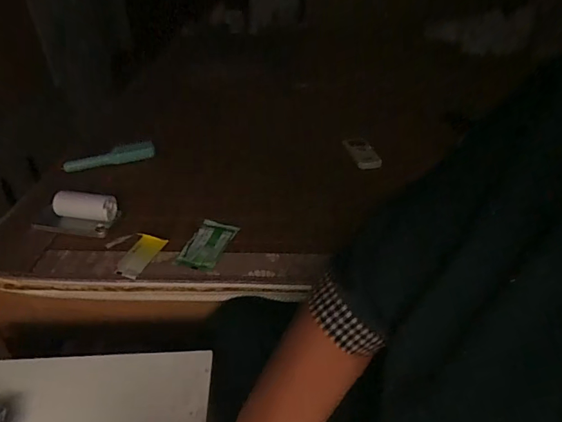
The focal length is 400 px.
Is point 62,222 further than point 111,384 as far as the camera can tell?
Yes

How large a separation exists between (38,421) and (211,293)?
10.27 inches

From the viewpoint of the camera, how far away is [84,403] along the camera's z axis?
17.72 inches

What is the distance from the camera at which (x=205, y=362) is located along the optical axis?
49.2 centimetres

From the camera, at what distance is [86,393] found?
45.9 cm

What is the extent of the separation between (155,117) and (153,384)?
0.527m

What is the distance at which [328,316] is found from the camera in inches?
12.77

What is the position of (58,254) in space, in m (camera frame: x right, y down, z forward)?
(-0.349, 0.068, 0.629)

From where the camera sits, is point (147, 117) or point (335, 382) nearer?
point (335, 382)

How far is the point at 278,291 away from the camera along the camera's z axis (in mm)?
615

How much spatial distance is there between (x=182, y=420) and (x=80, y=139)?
2.125 feet

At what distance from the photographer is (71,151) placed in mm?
876

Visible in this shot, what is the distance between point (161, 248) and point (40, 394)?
254 millimetres

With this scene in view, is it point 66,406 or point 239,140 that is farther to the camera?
point 239,140

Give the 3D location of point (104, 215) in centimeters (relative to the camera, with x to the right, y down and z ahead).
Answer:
(-30.4, 0.7, 68.8)

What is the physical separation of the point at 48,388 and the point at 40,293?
215 millimetres

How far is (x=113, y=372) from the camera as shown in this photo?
0.478 m

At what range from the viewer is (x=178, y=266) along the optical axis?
2.025 ft

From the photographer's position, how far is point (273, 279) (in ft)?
2.002

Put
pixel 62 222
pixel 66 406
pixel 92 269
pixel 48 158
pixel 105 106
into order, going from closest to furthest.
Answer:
pixel 66 406, pixel 92 269, pixel 62 222, pixel 105 106, pixel 48 158

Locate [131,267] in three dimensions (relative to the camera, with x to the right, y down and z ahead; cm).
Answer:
(-23.1, 8.7, 61.6)

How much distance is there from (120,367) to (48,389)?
0.256 ft

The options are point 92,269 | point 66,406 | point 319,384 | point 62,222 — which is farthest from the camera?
point 62,222
